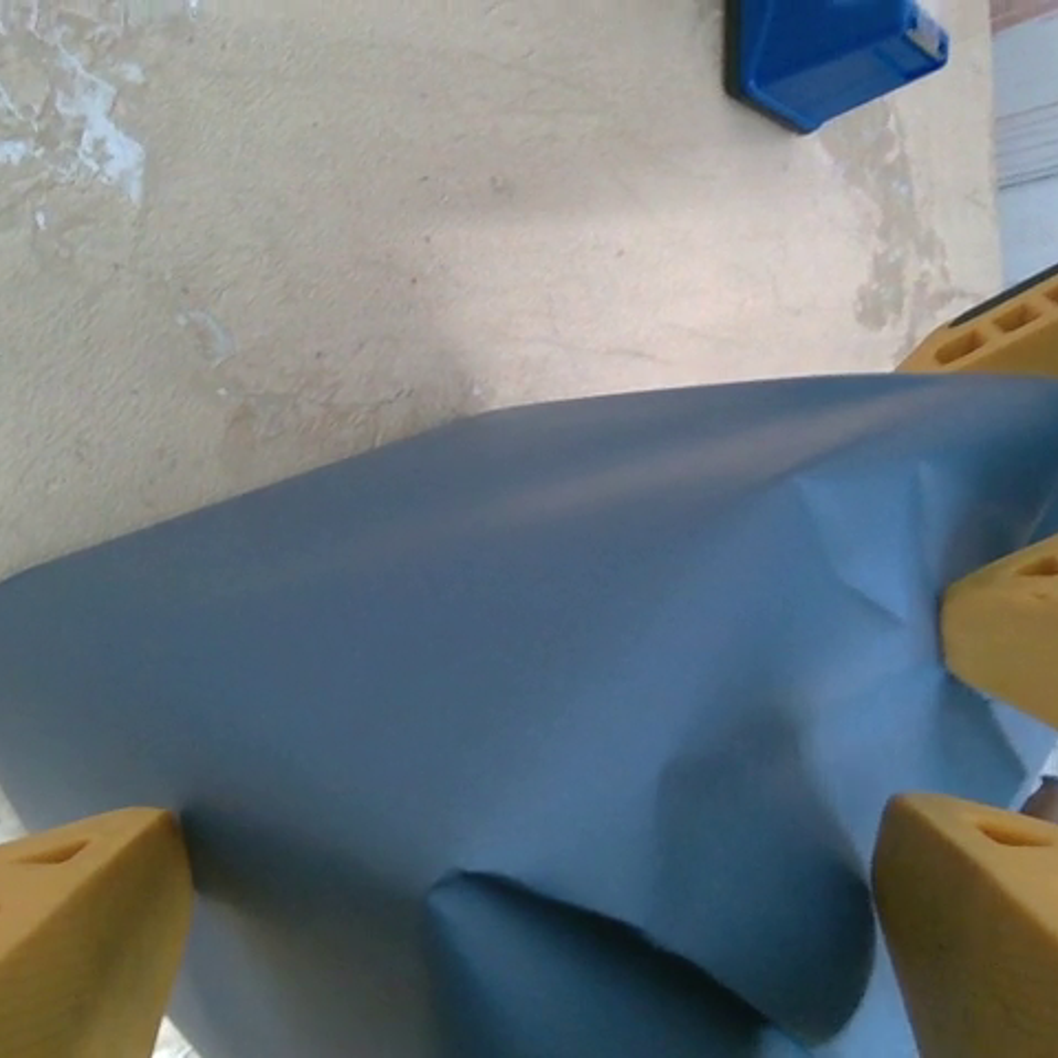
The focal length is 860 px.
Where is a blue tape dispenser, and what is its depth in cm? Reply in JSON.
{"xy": [832, 49], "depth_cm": 31.5}
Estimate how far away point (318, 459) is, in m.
0.222
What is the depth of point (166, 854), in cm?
9.1
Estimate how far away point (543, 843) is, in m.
0.070
